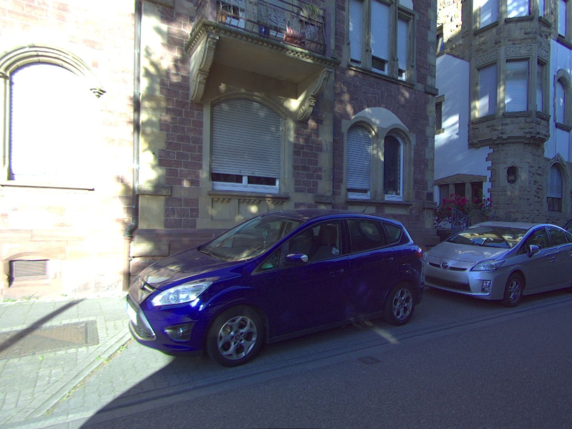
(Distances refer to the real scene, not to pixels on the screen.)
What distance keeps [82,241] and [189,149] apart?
2464mm

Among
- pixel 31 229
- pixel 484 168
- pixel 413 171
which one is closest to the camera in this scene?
pixel 31 229

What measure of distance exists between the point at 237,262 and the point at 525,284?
6.02 metres

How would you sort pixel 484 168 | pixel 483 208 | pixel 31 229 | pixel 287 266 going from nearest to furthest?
pixel 287 266, pixel 31 229, pixel 483 208, pixel 484 168

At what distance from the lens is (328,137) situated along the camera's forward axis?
8.59m

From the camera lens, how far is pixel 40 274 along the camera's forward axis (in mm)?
5935

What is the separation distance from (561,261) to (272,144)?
21.7 ft

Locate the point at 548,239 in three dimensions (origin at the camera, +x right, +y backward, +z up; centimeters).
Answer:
(544, -723, -50)

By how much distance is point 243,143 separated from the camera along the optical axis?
25.2 ft

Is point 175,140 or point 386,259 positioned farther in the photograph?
point 175,140

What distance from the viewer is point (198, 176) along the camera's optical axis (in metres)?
7.01

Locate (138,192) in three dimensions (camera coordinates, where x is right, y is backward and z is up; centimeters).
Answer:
(-266, -637, 38)

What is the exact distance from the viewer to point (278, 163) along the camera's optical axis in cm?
809

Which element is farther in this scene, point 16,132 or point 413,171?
point 413,171

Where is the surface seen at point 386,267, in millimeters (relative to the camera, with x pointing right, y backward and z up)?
(1407, -4906, -719)

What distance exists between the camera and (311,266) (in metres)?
4.20

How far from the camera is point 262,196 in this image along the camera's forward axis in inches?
302

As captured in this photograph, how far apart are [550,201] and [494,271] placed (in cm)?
1275

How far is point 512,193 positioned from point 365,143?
816 cm

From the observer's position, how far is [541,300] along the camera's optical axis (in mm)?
6774

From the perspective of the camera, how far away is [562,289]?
7.73m

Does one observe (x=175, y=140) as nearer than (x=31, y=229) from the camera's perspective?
No

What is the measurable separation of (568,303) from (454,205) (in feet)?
22.3
